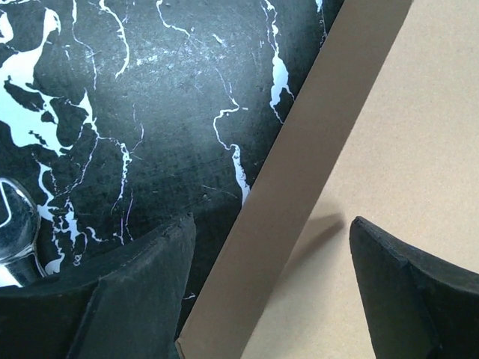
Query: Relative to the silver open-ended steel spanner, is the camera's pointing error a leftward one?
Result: no
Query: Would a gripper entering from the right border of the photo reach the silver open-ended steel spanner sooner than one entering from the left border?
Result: no
